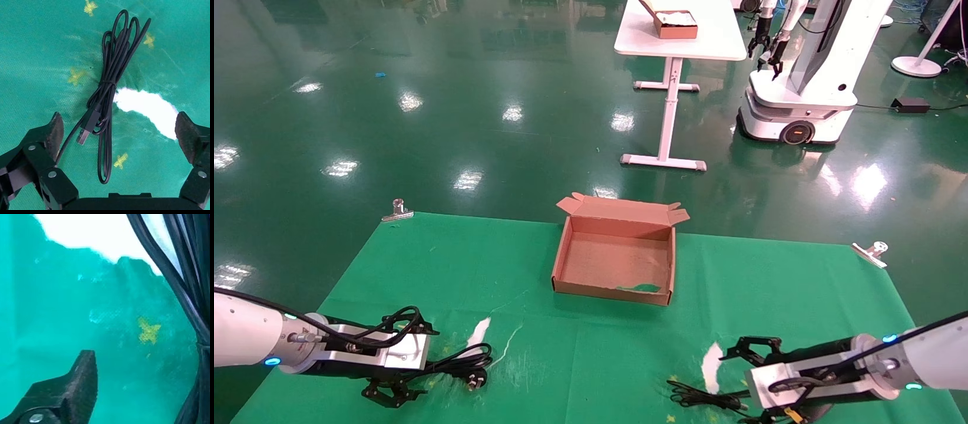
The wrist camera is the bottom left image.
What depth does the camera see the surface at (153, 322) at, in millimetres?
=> 184 mm
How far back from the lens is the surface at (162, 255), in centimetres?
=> 15.4 cm
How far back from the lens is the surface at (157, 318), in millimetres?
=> 183 mm
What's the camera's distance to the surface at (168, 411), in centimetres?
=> 18.6 cm
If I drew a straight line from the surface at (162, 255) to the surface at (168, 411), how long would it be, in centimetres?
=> 8.5 cm
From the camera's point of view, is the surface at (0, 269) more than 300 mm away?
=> no
